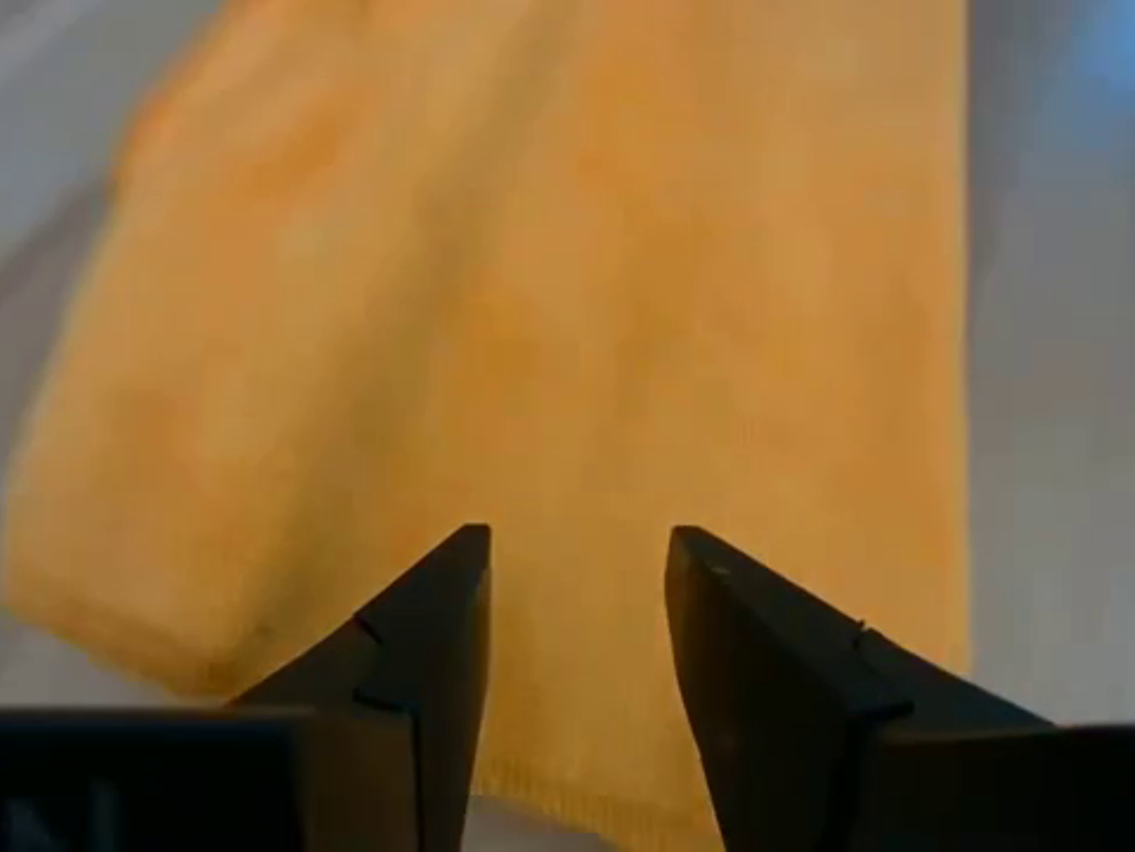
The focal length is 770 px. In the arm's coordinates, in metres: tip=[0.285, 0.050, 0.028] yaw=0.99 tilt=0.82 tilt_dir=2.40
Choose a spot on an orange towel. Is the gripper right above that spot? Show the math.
Orange towel: at (528, 273)
Spot straight below the gripper: (541, 613)
Gap right in the image ≈ -0.003 m
Gap up in the image ≈ 0.071 m
Image right, in the arm's axes = (cos(yaw), sin(yaw)) = (cos(0.99), sin(0.99)) = (0.549, 0.836)
Image up, in the arm's axes = (-sin(yaw), cos(yaw)) = (-0.836, 0.549)
Move = gap right * image right + gap up * image up = -0.003 * (0.549, 0.836) + 0.071 * (-0.836, 0.549) = (-0.061, 0.036) m
Goal = tip + move = (0.285, 0.050) + (-0.061, 0.036) = (0.224, 0.086) m
Distance to move = sqrt((-0.061)^2 + 0.036^2) = 0.071 m
Lined up (within 0.02 m)? 0.071 >= 0.02, so no
